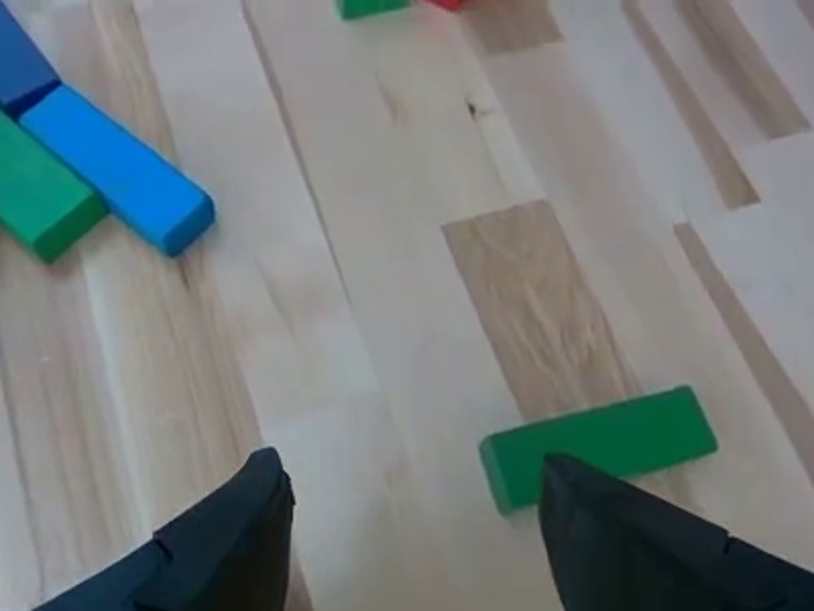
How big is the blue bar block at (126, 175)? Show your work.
Real size ~ 7.9 cm
Edges: (40, 103), (199, 236)
Size in the image = sqrt((199 - 40)**2 + (236 - 103)**2) = 207 px
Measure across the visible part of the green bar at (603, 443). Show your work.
Real size ~ 7.6 cm
Edges: (488, 477), (703, 415)
Size in the image = sqrt((703 - 488)**2 + (477 - 415)**2) = 224 px
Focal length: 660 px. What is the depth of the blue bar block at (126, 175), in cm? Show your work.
Distance from the camera = focal length * real size / size in the image = 660 * 7.9 / 207 = 25.2 cm
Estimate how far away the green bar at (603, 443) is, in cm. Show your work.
Distance from the camera = focal length * real size / size in the image = 660 * 7.6 / 224 = 22.4 cm
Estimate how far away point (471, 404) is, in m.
0.229
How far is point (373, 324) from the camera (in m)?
0.237
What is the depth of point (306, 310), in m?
0.237
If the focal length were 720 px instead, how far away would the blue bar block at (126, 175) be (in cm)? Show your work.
Distance from the camera = focal length * real size / size in the image = 720 * 7.9 / 207 = 27.5 cm
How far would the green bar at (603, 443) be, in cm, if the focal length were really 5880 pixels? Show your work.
Distance from the camera = focal length * real size / size in the image = 5880 * 7.6 / 224 = 199.5 cm
